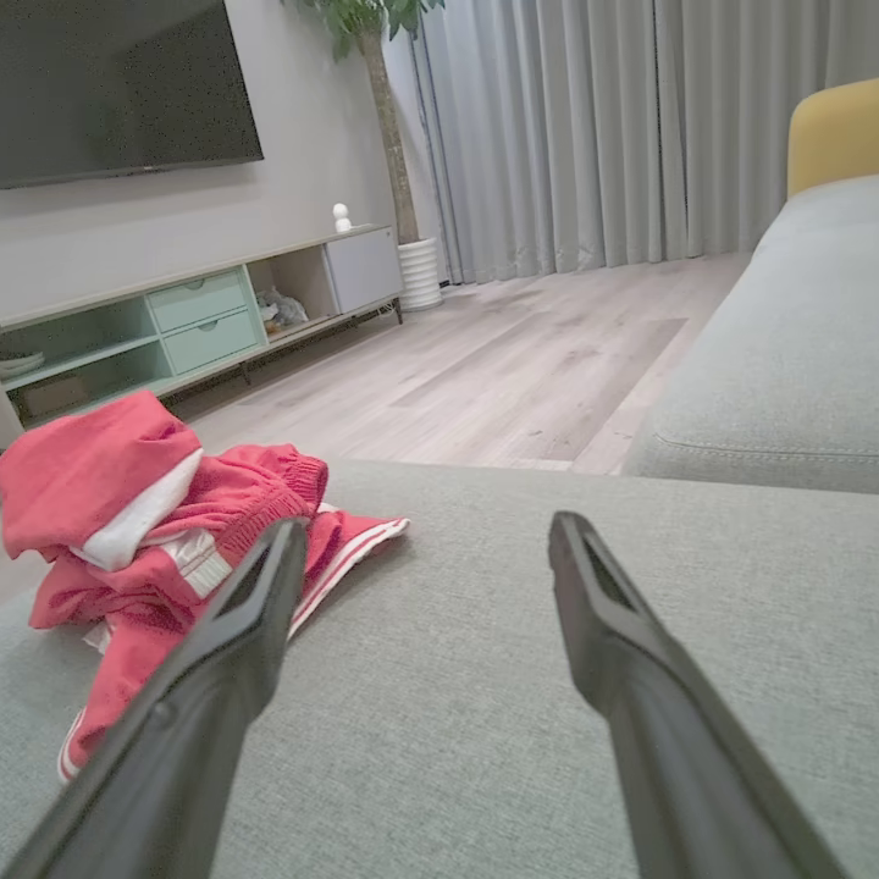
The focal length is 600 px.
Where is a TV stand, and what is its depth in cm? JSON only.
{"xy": [165, 333], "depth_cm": 207.4}
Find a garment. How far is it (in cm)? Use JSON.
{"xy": [143, 514], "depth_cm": 29.1}
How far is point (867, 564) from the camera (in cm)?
26.5
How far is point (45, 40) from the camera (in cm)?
187.8
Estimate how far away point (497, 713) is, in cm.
23.0
